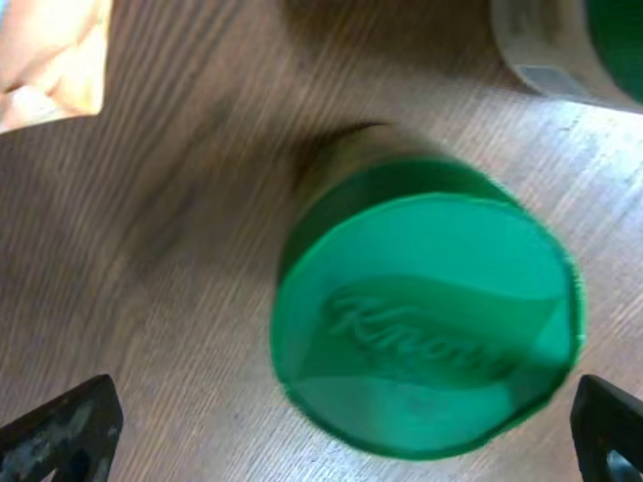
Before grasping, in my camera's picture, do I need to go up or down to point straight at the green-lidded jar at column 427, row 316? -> Up.
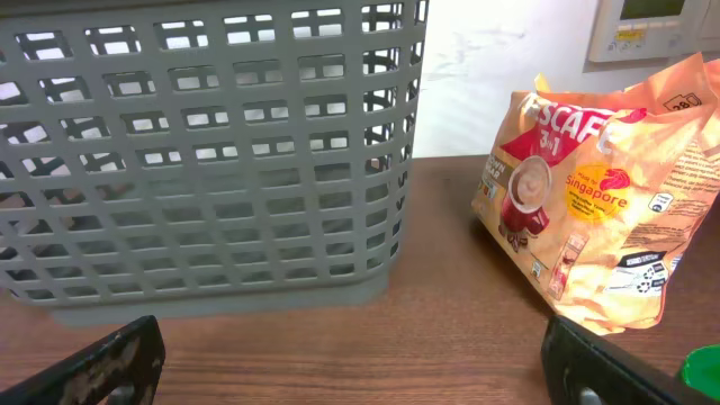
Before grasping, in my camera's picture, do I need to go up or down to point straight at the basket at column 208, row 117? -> Up.
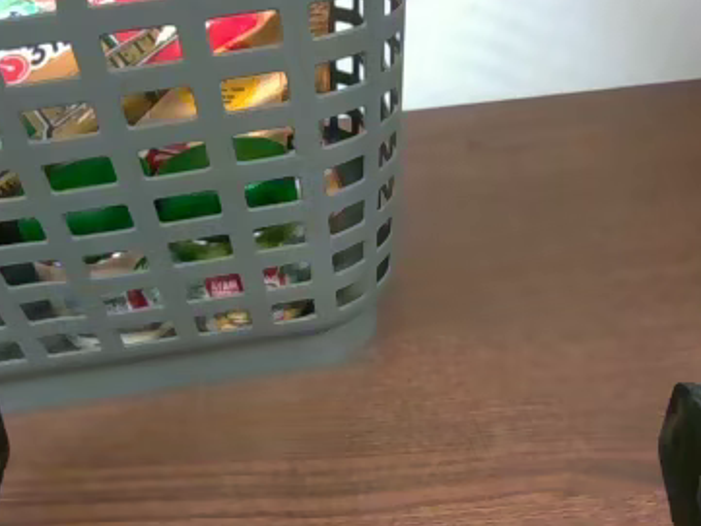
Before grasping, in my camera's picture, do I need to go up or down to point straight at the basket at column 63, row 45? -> Up.
